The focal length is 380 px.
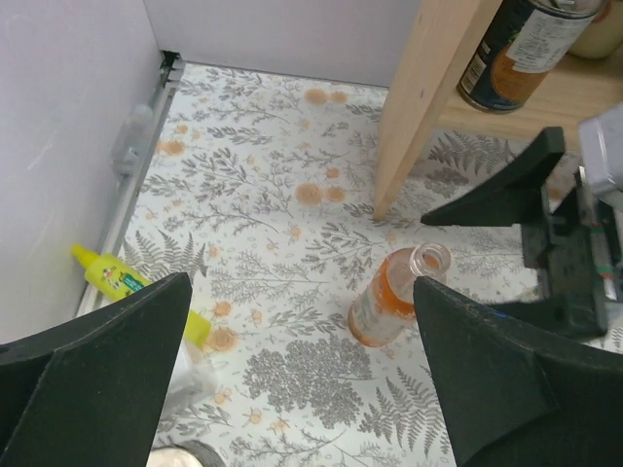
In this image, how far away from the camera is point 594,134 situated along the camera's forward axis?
0.175 metres

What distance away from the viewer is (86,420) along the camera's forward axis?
83 millimetres

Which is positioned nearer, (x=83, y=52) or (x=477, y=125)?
(x=477, y=125)

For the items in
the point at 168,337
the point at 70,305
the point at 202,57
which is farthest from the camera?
the point at 202,57

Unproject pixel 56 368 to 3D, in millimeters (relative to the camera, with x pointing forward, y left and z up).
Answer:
(73, 48, -25)

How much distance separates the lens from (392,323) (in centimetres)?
36.6

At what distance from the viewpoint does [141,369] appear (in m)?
0.109

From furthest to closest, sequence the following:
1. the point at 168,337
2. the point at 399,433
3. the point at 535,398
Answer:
the point at 399,433 > the point at 168,337 > the point at 535,398

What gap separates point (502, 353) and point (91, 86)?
56.4 cm

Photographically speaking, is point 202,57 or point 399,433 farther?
point 202,57

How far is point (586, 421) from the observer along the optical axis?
0.201 feet

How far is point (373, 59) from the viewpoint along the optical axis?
64.9cm

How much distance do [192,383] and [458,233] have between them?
420 millimetres

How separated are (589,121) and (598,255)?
0.069m

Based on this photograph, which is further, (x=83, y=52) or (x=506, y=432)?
(x=83, y=52)

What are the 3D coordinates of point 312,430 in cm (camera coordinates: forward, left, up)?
(43.4, -1.0, -22.1)

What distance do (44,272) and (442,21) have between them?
50.2 cm

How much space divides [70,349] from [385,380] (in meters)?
0.441

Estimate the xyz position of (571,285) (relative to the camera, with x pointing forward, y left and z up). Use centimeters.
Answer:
(21.0, -14.9, -2.7)

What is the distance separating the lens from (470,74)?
368 mm

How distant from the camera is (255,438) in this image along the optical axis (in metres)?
0.426

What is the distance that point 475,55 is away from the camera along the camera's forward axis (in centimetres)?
35.5

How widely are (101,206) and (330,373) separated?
0.399 meters
